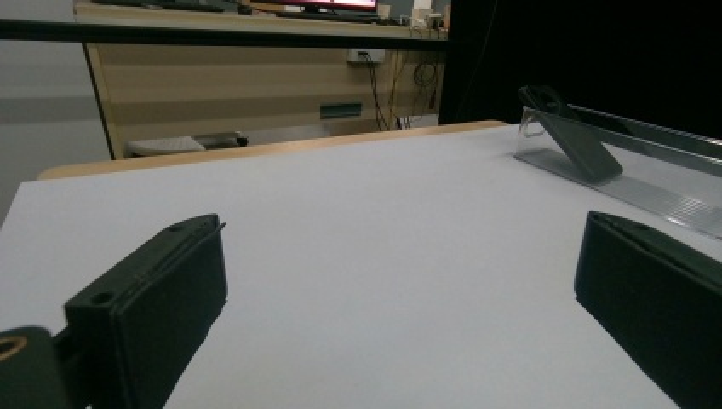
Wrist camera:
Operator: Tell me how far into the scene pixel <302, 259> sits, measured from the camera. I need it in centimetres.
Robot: Roughly 28.2 centimetres
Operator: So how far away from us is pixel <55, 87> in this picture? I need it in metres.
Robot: Roughly 1.115 metres
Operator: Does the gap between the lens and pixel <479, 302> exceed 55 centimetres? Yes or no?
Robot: No
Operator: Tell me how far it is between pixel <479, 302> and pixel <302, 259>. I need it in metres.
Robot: Roughly 0.132 metres
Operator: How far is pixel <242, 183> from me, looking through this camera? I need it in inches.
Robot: Roughly 15.5 inches
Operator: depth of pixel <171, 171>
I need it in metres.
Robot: Roughly 0.405 metres
